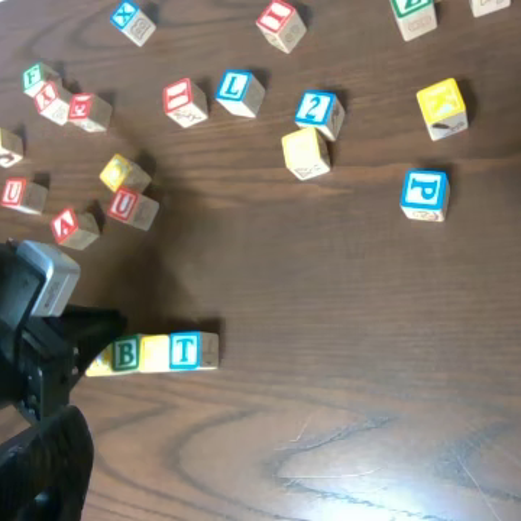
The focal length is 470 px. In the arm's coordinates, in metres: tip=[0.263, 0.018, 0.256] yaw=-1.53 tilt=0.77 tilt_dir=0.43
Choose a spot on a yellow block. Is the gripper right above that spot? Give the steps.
Yellow block: pixel (439, 99)
Going straight down, the gripper lands at: (442, 403)
Offset right in the image ≈ 0.016 m
Offset up in the image ≈ 0.221 m
Image right, in the arm's axes = (cos(yaw), sin(yaw)) = (cos(-1.53), sin(-1.53)) = (0.041, -0.999)
Image up, in the arm's axes = (-sin(yaw), cos(yaw)) = (0.999, 0.041)
Move = offset right · image right + offset up · image up = 0.016 · (0.041, -0.999) + 0.221 · (0.999, 0.041) = (0.221, -0.007) m
New position = tip + move = (0.263, 0.018) + (0.221, -0.007) = (0.484, 0.011) m
Distance to move = √(0.221² + (-0.007)²) = 0.221 m
Lined up (within 0.02 m)? 0.221 ≥ 0.02, so no
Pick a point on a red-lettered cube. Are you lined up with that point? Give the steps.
Red-lettered cube: pixel (184, 96)
Going straight down, the gripper lands at: (442, 403)
Offset right in the image ≈ -0.216 m
Offset up in the image ≈ 0.276 m
Image right, in the arm's axes = (cos(yaw), sin(yaw)) = (cos(-1.53), sin(-1.53)) = (0.041, -0.999)
Image up, in the arm's axes = (-sin(yaw), cos(yaw)) = (0.999, 0.041)
Move = offset right · image right + offset up · image up = -0.216 · (0.041, -0.999) + 0.276 · (0.999, 0.041) = (0.267, 0.227) m
New position = tip + move = (0.263, 0.018) + (0.267, 0.227) = (0.530, 0.245) m
Distance to move = √(0.267² + 0.227²) = 0.350 m
Lined up (within 0.02 m)? 0.350 ≥ 0.02, so no
